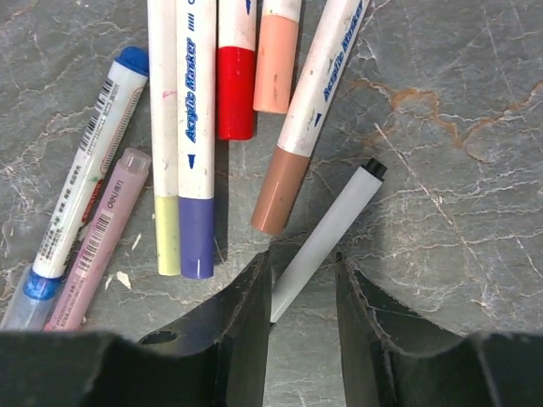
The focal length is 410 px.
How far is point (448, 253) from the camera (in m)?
0.151
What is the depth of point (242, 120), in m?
0.141
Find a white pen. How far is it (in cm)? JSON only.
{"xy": [366, 181], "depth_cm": 13.7}
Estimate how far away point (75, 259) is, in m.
0.163
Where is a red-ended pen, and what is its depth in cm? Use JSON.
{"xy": [242, 73], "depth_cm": 13.6}
